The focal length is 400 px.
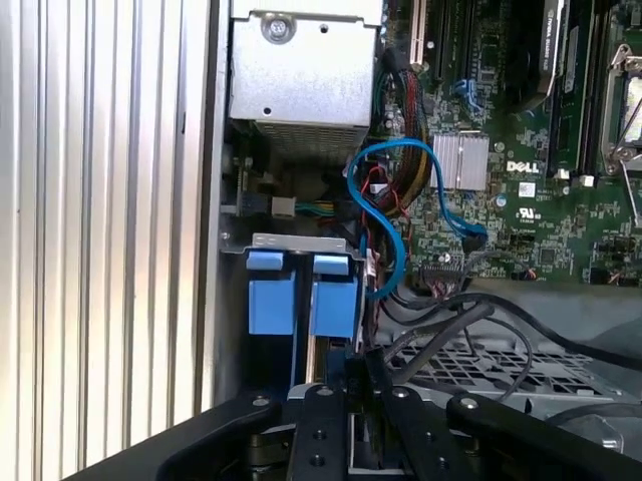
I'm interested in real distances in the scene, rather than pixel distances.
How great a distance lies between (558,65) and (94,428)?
0.455 metres

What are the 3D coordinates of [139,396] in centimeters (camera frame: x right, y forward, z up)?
(-15.8, 34.6, -13.2)

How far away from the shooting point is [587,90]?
30.4cm

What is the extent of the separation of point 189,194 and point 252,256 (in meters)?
0.182

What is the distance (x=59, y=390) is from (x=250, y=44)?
339 millimetres

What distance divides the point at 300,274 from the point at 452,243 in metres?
0.172

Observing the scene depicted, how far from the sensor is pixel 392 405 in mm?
105

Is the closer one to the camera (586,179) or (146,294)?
(586,179)

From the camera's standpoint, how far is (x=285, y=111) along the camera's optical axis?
0.174 metres

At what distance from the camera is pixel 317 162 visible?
294 mm

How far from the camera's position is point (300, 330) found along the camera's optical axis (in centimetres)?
21.2

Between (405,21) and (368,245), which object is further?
(405,21)

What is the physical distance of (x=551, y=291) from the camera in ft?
1.125

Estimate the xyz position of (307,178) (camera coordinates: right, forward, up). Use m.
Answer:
(-0.010, 0.318, 0.054)

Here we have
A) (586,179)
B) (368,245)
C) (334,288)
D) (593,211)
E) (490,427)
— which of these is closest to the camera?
(490,427)

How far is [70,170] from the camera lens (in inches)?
13.17

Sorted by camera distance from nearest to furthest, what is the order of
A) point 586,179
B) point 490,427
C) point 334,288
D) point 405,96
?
point 490,427 → point 334,288 → point 405,96 → point 586,179

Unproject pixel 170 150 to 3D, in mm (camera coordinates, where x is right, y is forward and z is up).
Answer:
(-128, 337, 81)

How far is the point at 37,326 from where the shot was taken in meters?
0.342

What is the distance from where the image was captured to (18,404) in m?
0.345

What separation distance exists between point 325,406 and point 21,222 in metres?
0.353

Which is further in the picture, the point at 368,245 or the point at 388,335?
the point at 388,335

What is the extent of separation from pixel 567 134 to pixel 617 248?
0.106 meters
